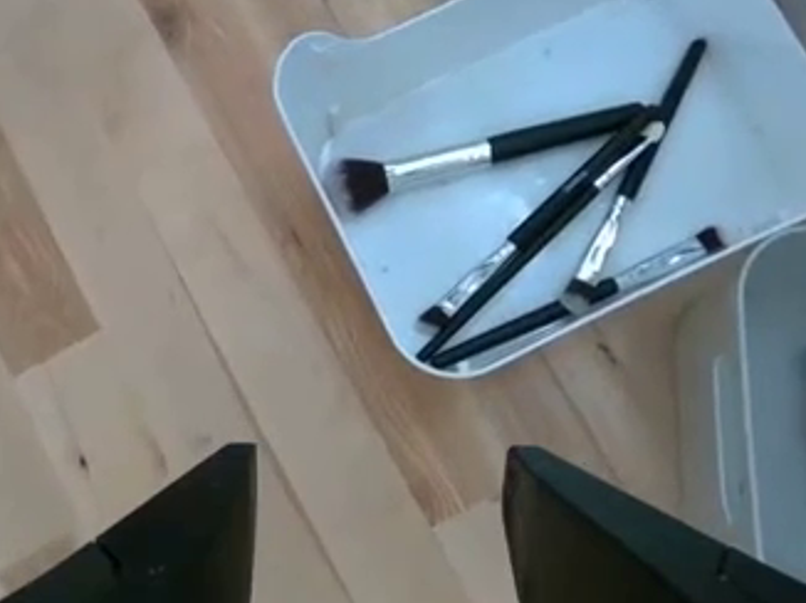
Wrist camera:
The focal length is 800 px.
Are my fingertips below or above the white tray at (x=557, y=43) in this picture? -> In the picture, the fingertips are below the white tray at (x=557, y=43).
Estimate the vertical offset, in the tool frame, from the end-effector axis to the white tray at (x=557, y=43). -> Move the gripper 2.2 inches up.
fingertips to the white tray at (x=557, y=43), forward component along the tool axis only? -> Around 11.4 inches forward.
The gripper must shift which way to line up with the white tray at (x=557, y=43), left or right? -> Looks like right.
